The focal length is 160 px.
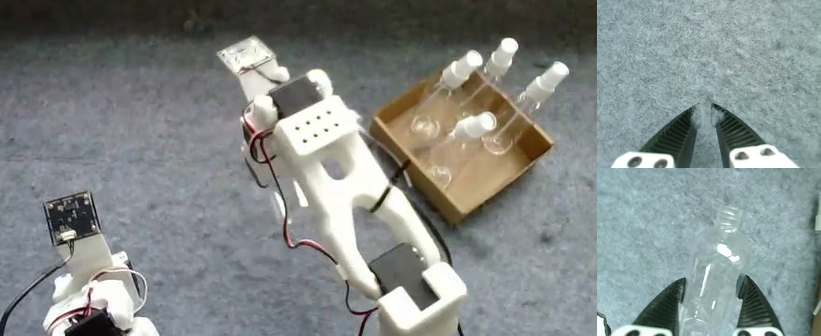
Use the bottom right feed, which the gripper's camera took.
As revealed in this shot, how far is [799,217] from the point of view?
7.25 inches

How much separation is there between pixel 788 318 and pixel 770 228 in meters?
0.132

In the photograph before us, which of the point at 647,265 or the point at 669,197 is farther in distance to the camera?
the point at 647,265

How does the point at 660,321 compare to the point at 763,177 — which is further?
the point at 763,177

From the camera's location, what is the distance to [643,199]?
0.612 feet

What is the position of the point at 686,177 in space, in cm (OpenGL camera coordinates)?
(-3.0, 8.3, -17.8)

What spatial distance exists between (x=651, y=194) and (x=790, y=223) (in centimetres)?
16.6

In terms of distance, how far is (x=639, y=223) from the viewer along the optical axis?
0.194 meters

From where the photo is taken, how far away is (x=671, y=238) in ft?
0.649

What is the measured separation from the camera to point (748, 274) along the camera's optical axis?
0.207 meters

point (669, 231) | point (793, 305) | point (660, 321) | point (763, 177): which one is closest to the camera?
point (660, 321)

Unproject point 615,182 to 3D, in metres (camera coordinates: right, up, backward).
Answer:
(-0.113, 0.081, -0.182)

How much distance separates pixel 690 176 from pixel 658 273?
127 mm

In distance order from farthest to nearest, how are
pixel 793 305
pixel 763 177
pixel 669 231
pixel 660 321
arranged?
pixel 793 305 > pixel 669 231 > pixel 763 177 > pixel 660 321

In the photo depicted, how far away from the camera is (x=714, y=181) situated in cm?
17.8

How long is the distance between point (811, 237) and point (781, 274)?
2.25 inches

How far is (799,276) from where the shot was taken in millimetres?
204

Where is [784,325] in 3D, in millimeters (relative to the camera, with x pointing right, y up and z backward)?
(101, -104, -226)

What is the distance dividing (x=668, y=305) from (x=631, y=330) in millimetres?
25

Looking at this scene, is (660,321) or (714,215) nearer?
(660,321)

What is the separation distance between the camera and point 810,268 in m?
0.201

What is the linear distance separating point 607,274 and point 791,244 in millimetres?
241

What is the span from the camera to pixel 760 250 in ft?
0.646
